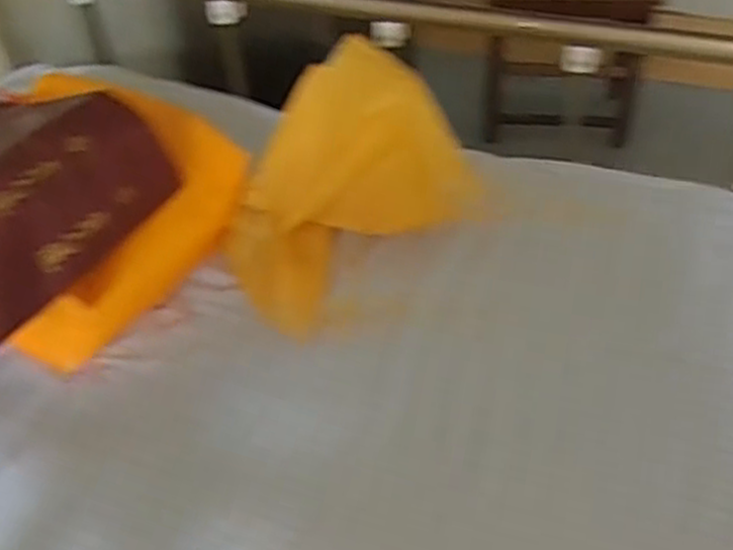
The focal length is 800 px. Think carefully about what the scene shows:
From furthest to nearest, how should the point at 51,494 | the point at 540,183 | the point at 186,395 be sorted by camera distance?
the point at 540,183, the point at 186,395, the point at 51,494

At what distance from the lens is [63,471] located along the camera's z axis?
32.08 inches

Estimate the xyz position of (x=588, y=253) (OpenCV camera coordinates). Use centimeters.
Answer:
(28.3, -2.8, 102.2)

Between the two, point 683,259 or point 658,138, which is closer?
point 683,259

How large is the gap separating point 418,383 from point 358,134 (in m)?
0.295

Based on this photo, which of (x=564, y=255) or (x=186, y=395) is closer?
(x=186, y=395)

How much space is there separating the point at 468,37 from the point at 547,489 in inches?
62.84

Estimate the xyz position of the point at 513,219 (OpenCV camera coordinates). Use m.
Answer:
(0.192, -0.072, 1.051)

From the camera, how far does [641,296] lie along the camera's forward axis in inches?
38.48

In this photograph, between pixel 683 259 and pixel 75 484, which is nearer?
pixel 75 484

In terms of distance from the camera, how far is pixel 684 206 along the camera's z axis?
1.085 meters

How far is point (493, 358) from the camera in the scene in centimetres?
89.8

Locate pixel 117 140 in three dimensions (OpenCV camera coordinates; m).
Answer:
(-0.271, -0.147, 0.877)

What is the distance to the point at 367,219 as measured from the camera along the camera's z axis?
37.92 inches

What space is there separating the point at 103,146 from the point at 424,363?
0.420 meters

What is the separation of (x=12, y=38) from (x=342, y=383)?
1.038m

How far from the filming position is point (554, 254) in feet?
3.341

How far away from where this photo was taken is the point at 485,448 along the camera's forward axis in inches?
32.44

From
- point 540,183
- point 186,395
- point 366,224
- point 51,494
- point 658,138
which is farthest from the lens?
point 658,138

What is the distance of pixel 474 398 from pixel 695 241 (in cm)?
39.4

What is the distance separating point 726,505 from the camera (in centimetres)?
76.3

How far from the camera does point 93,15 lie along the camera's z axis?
4.453 feet

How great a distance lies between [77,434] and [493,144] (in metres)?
1.704
